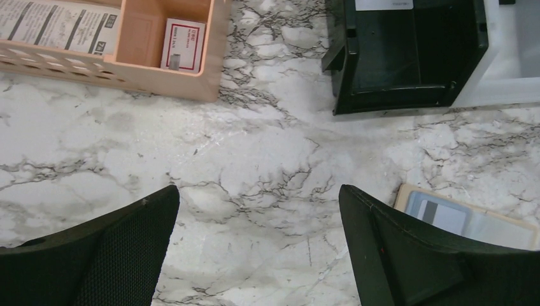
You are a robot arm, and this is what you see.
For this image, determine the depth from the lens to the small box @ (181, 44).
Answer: 26.7 cm
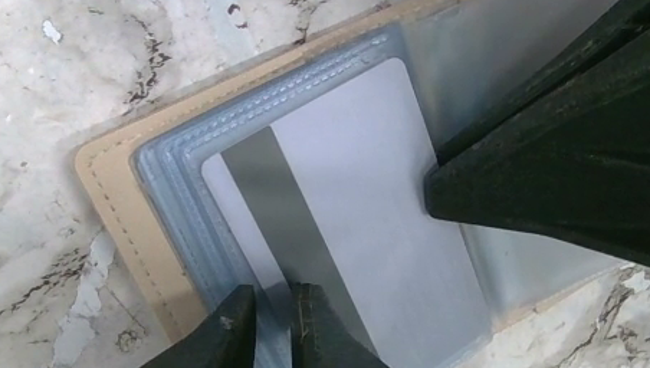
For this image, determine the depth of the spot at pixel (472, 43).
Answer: 16.5 cm
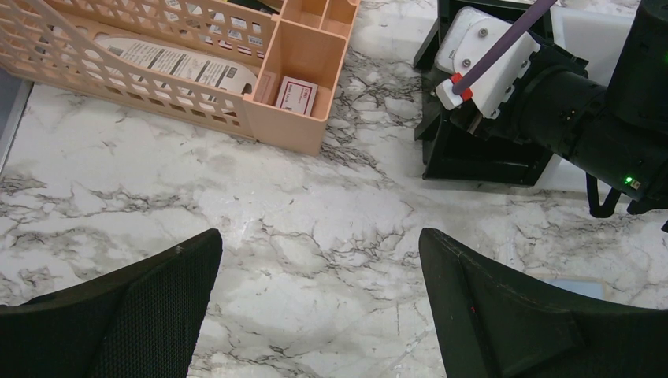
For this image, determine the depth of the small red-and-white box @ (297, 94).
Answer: 35.7 cm
